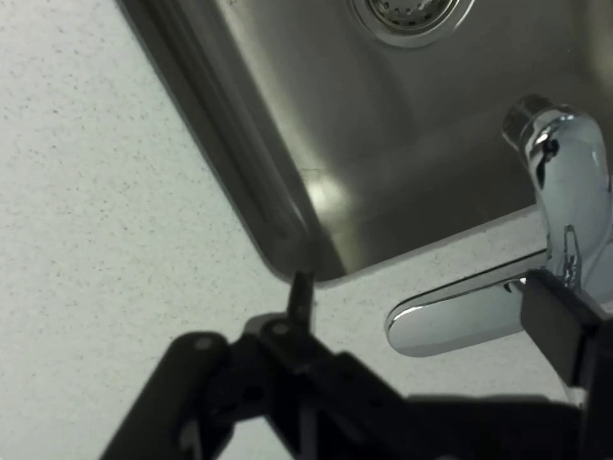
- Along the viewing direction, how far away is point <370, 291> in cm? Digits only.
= 36.0
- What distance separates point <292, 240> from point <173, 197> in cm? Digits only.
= 14.5
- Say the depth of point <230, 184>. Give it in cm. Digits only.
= 34.6
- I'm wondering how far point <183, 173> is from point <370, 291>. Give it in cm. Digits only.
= 16.2
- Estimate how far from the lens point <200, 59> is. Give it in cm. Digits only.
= 38.9
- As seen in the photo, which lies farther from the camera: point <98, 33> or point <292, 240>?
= point <292, 240>
